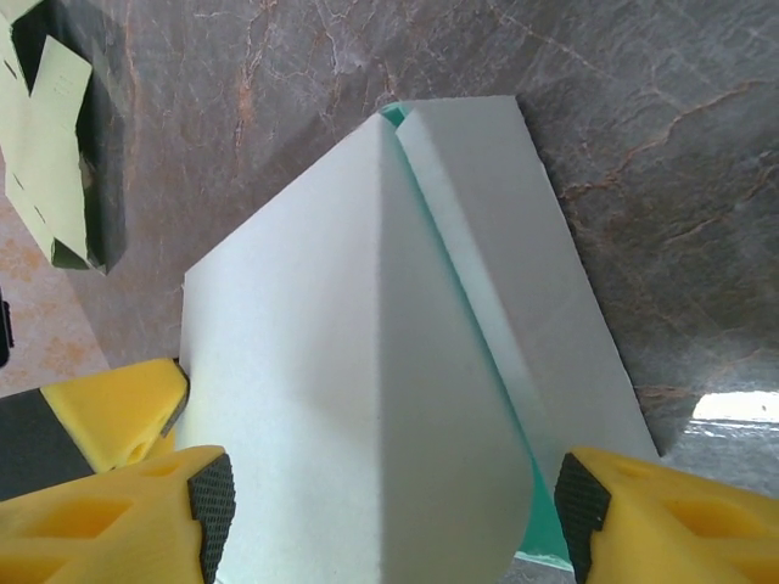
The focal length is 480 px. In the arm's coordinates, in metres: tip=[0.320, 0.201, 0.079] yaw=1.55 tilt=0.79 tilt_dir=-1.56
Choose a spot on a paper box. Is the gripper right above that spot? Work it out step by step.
Paper box: at (44, 78)
Going straight down, the gripper lands at: (396, 466)
Error right in the image ≈ -0.355 m
Error up in the image ≈ 0.056 m
Image right, in the arm's axes = (cos(yaw), sin(yaw)) = (cos(1.55), sin(1.55)) = (0.021, 1.000)
Image up, in the arm's axes = (-sin(yaw), cos(yaw)) = (-1.000, 0.021)
Move = error right × image right + error up × image up = -0.355 × (0.021, 1.000) + 0.056 × (-1.000, 0.021) = (-0.063, -0.354) m
Goal = tip + move = (0.320, 0.201) + (-0.063, -0.354) = (0.257, -0.153) m
Length of the move = √((-0.063)² + (-0.354)²) = 0.360 m
Lined up (within 0.02 m)? 0.360 ≥ 0.02, so no
